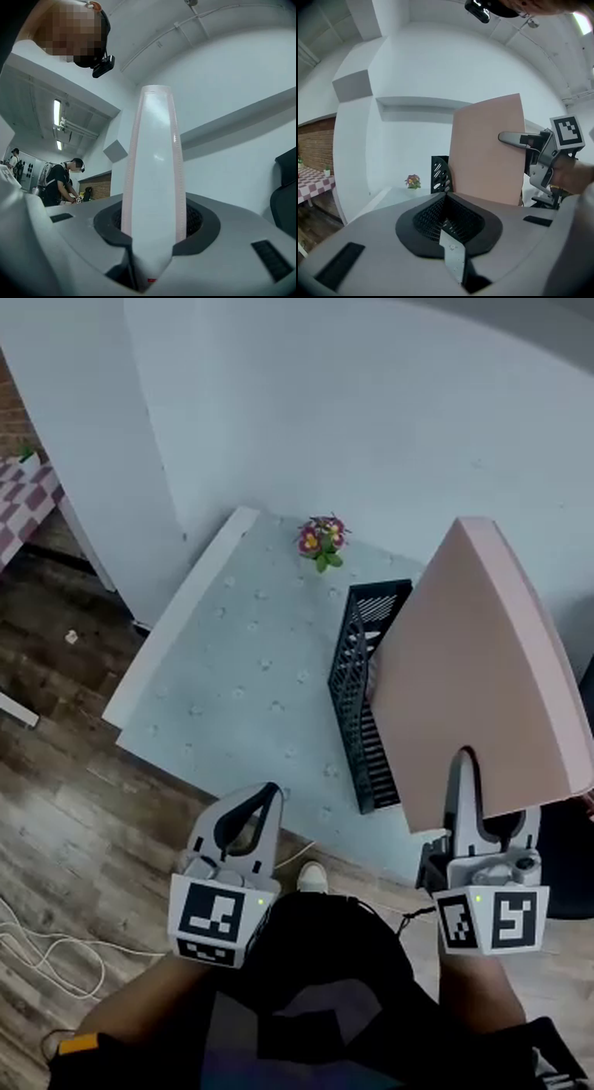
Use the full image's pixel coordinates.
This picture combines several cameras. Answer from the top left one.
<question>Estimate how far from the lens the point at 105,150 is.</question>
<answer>Looks like 108.7 cm.</answer>
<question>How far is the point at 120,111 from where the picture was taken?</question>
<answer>Roughly 117.0 cm from the viewpoint.</answer>
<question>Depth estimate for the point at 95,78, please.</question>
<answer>Roughly 96.8 cm from the viewpoint.</answer>
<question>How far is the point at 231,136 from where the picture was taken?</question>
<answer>Maybe 44.5 cm.</answer>
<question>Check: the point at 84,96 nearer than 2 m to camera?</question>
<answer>Yes.</answer>
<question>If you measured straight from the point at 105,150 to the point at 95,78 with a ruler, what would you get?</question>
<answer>Straight line: 105.3 cm.</answer>
